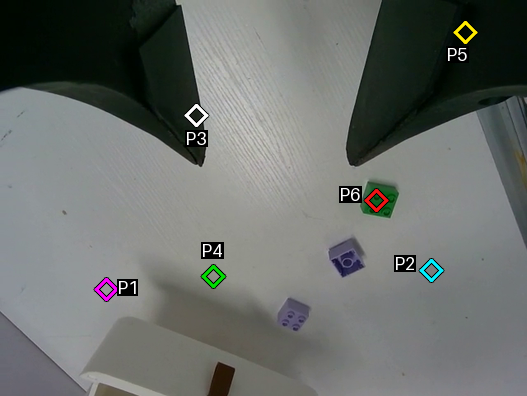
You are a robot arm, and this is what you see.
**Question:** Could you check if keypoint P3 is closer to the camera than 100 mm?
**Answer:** no

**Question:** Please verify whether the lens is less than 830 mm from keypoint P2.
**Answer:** yes

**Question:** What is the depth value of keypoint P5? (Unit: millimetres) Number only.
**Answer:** 64

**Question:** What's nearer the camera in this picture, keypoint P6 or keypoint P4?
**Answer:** keypoint P6

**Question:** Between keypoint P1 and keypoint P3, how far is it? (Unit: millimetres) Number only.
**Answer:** 417

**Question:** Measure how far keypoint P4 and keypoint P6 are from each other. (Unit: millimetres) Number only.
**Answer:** 233

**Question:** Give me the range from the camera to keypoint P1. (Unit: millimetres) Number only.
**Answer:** 460

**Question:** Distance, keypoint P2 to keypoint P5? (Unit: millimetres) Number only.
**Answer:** 402

